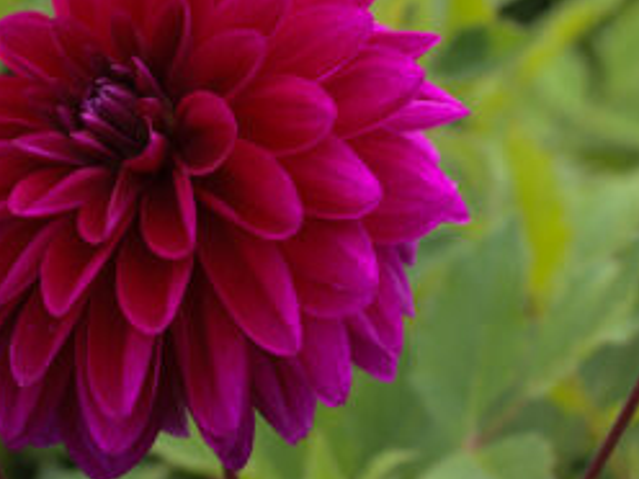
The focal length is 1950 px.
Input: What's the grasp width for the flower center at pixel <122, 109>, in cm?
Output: 1.7 cm
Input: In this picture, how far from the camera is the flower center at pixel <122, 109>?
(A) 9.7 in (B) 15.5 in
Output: B
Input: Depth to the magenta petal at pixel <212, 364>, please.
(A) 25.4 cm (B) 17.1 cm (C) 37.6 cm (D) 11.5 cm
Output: C
